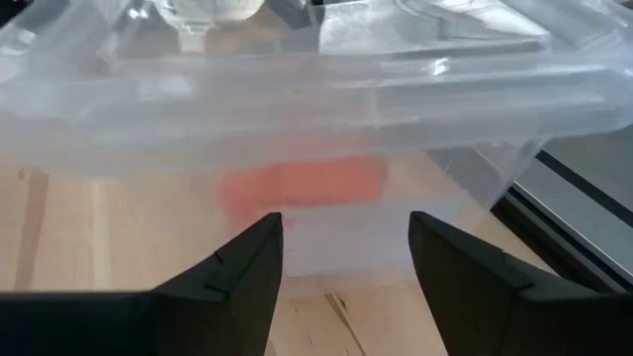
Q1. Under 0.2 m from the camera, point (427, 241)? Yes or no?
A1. yes

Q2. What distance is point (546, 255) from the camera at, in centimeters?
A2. That's 21.7 cm.

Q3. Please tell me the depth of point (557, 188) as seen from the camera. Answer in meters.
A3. Depth: 1.178 m.

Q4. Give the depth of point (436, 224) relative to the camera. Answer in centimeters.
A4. That's 9.3 cm.

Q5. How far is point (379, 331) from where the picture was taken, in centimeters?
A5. 18.7 cm from the camera.

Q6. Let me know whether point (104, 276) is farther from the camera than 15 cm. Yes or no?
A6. yes

